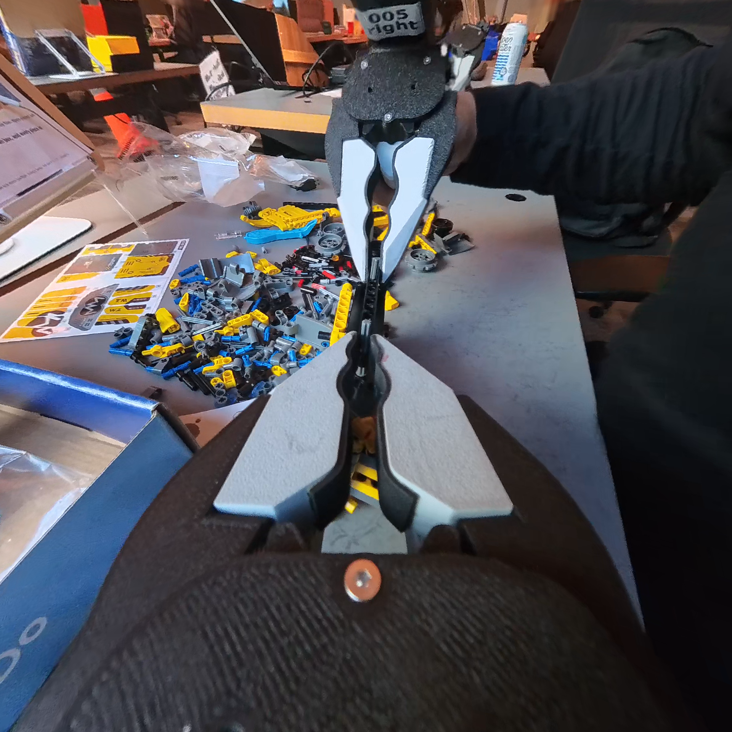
which one closer to camera, the yellow beam at pixel (342, 313) or the grey table at pixel (495, 317)?
the yellow beam
What is the depth value of the blue box at pixel (79, 475)?
16.5 centimeters
which one is more distant the long black holed beam at pixel (370, 305) or the point at (154, 334)
the point at (154, 334)
I'd like the distance from the camera to the point at (71, 528).
12.4 centimeters
Find the distance between the sticker sheet at pixel (99, 289) and the camera.
33.7 centimeters
